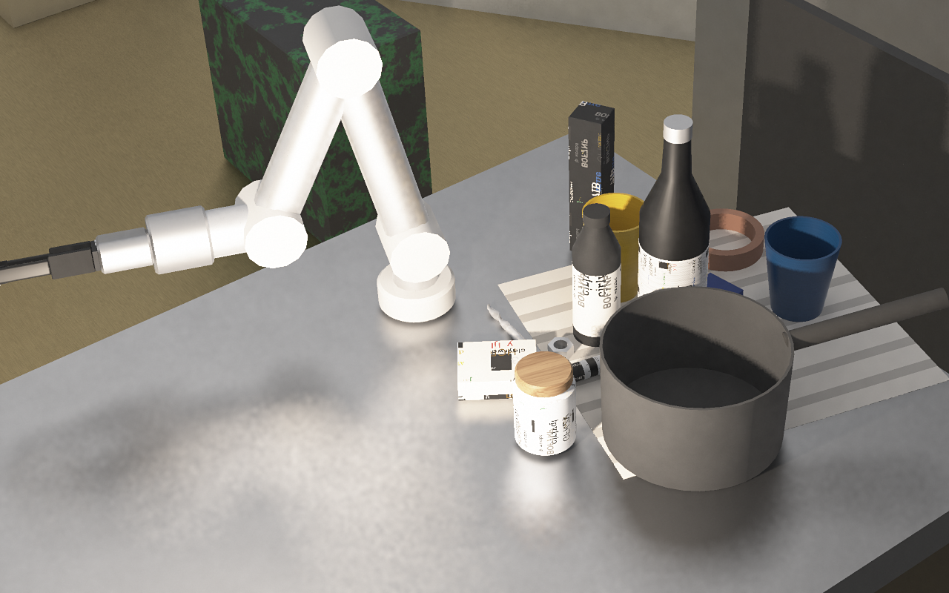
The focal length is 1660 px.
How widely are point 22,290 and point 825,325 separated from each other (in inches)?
90.44

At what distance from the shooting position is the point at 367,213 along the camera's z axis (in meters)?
3.648

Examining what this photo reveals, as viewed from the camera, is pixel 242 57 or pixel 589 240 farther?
pixel 242 57

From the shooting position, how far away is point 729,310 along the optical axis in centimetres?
180.1

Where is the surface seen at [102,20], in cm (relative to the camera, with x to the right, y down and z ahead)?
(-101.5, -75.4, 454.1)

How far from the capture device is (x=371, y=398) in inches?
72.97

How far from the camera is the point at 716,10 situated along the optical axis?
3.352 m

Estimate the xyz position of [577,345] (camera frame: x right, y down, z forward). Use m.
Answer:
(0.118, 0.056, 1.909)

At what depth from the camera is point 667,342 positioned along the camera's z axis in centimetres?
183.9

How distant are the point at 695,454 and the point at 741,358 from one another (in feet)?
0.608

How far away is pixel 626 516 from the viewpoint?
66.67 inches

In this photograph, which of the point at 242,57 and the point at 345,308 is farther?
the point at 242,57

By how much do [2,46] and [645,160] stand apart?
179.2 cm

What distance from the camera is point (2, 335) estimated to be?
3.474 m

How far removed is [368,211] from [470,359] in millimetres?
1821

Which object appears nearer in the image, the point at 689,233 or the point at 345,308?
the point at 689,233

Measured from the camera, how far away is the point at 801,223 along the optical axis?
1922 millimetres

